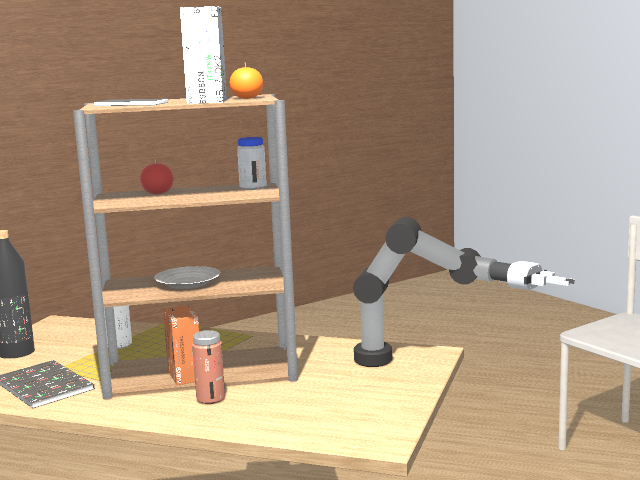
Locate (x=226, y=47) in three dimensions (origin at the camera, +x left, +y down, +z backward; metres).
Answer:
(0.497, -1.024, -4.654)

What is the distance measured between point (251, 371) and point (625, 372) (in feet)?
6.738

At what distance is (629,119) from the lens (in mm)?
4573

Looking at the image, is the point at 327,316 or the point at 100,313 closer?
the point at 100,313

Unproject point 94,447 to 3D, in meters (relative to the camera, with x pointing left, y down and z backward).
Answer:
(0.903, 0.831, -3.503)

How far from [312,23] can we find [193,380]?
11.080 feet

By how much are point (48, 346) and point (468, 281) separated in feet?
3.508

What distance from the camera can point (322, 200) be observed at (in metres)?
5.180

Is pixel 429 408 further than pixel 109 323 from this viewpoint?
No

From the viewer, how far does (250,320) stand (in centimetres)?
498.3

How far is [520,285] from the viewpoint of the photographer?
1905mm

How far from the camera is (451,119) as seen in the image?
565.2cm

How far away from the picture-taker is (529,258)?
5.316 m

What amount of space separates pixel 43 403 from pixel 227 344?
487 millimetres

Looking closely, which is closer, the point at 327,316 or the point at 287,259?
the point at 287,259

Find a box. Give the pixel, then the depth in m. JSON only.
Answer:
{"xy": [203, 54], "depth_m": 1.778}

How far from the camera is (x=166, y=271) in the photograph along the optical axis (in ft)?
6.583

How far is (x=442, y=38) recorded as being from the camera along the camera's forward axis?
549.3 cm
